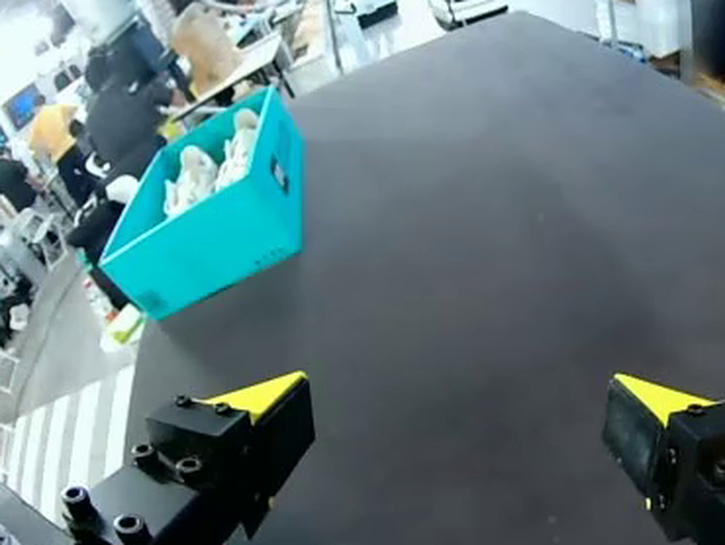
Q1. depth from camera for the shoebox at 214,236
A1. I'd estimate 538mm.

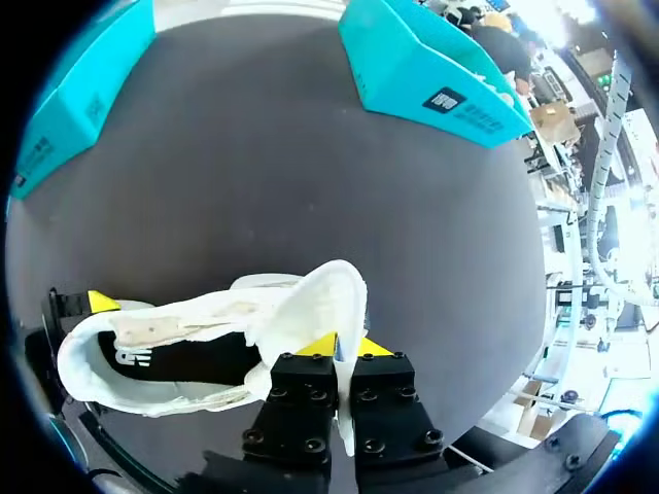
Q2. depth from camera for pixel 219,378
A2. I'd estimate 154mm.

